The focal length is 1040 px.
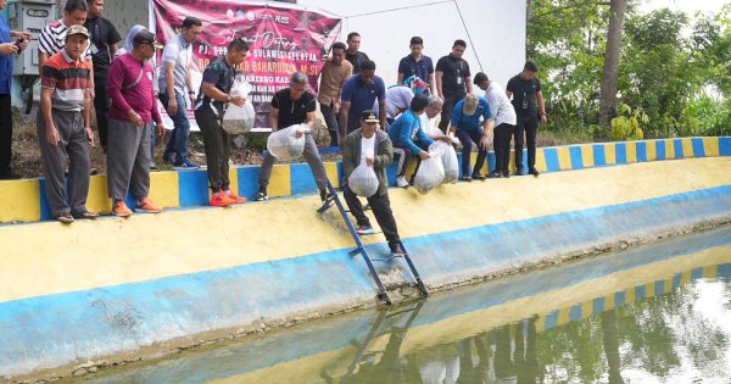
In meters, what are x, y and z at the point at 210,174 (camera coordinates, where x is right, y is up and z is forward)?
(-1.53, 0.17, 10.27)

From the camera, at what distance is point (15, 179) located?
920cm

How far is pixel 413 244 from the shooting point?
1137cm

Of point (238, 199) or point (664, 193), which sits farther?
point (664, 193)

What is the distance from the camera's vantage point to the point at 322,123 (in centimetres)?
1459

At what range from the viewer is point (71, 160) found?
902 centimetres

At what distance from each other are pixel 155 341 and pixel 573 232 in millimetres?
7068

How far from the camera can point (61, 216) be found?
8797 millimetres

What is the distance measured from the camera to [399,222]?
38.2ft

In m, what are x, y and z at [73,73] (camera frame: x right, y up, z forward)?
(-2.46, 0.99, 8.78)

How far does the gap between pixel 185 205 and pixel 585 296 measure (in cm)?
425

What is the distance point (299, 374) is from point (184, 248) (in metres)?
2.08

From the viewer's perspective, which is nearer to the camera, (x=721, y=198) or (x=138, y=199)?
(x=138, y=199)

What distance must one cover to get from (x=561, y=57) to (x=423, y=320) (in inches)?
581

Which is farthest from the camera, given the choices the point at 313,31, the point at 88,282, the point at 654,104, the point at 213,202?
the point at 654,104

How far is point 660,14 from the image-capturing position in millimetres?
23562

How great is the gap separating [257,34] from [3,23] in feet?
15.5

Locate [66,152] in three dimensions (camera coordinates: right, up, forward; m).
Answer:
(-2.58, 0.34, 9.00)

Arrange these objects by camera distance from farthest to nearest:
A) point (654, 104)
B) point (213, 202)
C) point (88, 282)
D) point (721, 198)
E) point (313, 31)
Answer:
point (654, 104)
point (721, 198)
point (313, 31)
point (213, 202)
point (88, 282)

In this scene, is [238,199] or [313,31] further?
[313,31]

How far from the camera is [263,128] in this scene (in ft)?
44.0

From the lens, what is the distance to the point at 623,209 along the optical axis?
15.0m

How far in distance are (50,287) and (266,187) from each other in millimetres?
3230
